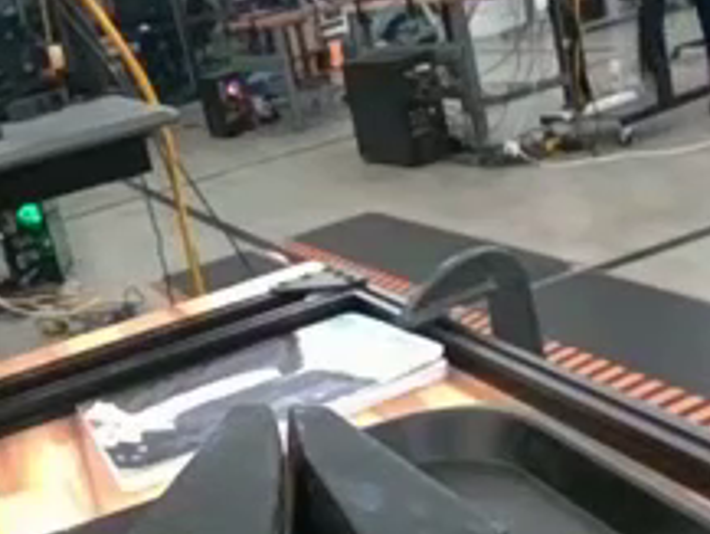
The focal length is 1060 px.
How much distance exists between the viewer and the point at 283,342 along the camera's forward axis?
2.521ft

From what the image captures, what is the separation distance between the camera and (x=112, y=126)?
1176 millimetres

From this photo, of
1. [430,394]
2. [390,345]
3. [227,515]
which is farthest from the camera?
[390,345]

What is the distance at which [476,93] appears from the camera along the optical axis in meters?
4.850

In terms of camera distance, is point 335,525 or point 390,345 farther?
point 390,345

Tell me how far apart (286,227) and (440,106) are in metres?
1.000

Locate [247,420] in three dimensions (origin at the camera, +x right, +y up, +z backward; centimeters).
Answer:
(-1.0, -1.4, -9.7)

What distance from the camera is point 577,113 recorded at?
4786 mm

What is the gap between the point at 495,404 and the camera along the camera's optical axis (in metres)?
0.616

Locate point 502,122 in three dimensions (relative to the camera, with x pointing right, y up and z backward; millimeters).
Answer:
(644, 655, -4962)

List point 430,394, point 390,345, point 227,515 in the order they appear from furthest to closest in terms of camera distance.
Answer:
1. point 390,345
2. point 430,394
3. point 227,515

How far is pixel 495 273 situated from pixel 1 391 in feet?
1.210

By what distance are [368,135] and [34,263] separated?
2.032m

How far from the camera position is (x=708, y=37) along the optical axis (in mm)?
5166

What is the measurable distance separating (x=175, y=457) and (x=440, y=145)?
14.602 ft

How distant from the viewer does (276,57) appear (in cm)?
556.8

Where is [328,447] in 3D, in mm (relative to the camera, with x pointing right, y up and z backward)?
(-3, -16, -92)

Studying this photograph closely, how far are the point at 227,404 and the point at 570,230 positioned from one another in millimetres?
3132

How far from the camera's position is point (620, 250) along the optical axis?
11.145 feet

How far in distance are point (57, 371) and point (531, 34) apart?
4.710 meters

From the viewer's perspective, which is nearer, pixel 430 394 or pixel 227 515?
pixel 227 515

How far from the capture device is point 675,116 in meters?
4.937
